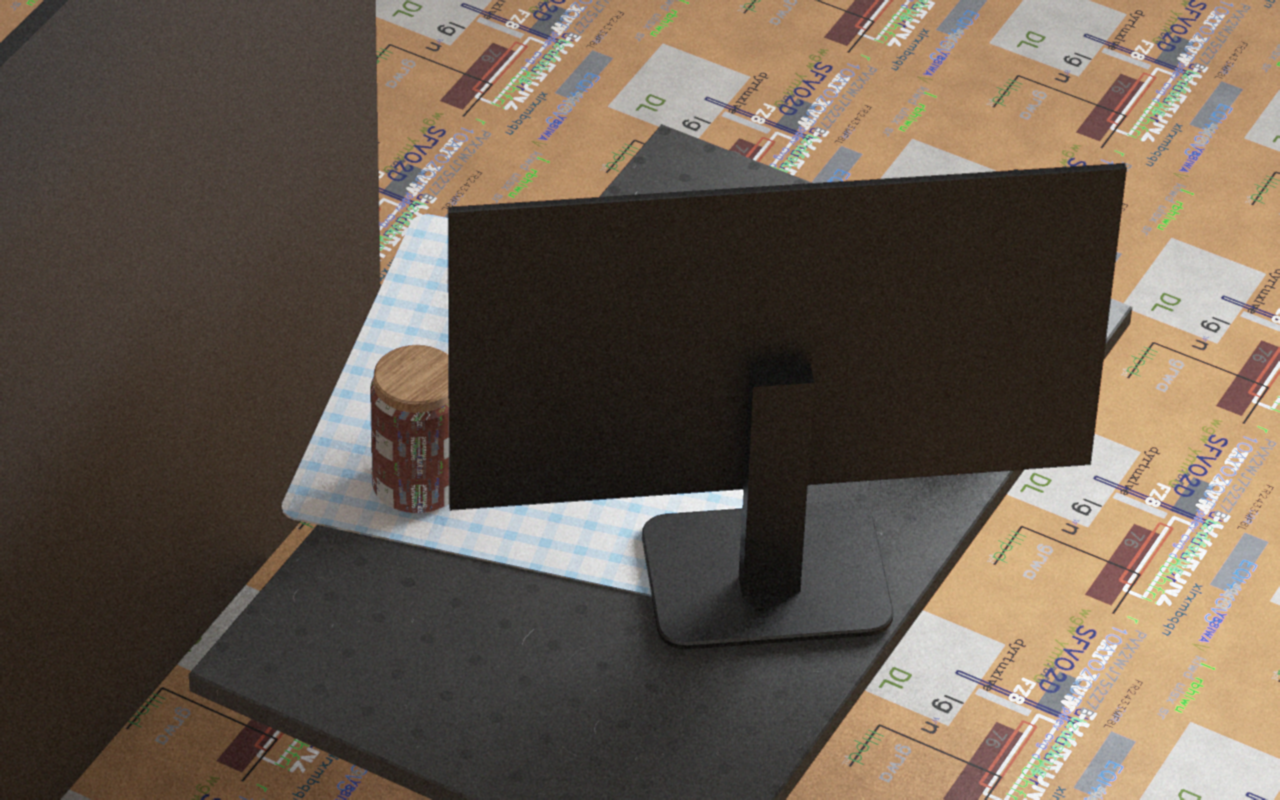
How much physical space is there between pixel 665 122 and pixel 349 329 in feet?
2.352

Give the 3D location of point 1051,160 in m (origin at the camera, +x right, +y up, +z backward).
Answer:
(0.495, 0.288, -6.078)

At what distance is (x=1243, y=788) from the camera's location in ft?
17.606

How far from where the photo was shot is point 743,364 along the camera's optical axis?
4.504 metres

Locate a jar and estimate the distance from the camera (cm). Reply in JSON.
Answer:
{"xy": [410, 429], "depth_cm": 467.2}

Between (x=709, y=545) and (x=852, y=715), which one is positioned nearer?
(x=709, y=545)

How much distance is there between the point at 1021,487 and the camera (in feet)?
18.638

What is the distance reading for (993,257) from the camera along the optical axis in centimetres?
444.9

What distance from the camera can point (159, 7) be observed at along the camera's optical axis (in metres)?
4.852

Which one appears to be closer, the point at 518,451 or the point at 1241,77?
the point at 518,451

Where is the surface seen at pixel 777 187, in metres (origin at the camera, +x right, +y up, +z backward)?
(0.119, 0.184, -4.364)

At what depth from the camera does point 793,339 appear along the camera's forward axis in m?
4.490

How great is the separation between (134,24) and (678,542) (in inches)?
28.38

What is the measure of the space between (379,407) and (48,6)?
48.2cm

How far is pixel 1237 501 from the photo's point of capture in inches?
223.34

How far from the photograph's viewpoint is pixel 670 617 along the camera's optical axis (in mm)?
4655

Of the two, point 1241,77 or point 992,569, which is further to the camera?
point 1241,77

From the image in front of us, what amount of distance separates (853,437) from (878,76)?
165.6 centimetres
